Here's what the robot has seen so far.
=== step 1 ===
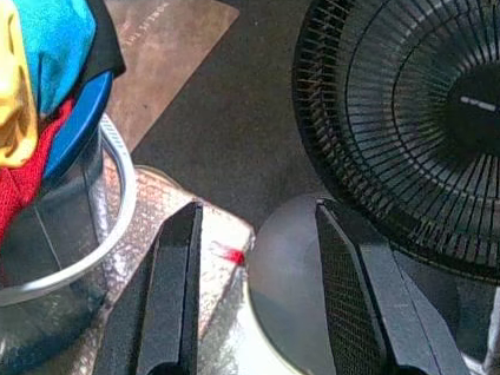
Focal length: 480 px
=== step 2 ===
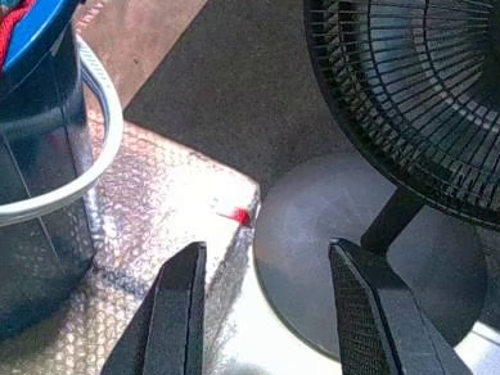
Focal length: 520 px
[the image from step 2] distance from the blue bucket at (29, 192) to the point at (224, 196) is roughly 253 mm
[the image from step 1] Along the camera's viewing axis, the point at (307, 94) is 416 mm out.
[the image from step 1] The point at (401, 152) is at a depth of 415 mm.
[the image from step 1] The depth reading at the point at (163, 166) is 849 mm.
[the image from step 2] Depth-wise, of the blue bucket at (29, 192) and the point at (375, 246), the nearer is the blue bucket at (29, 192).
